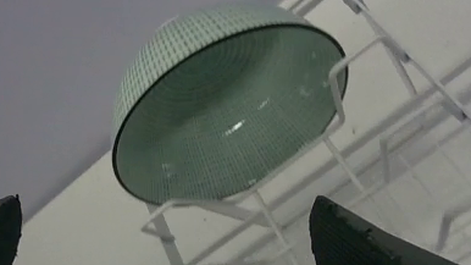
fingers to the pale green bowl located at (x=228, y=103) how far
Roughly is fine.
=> Distance is 11 cm.
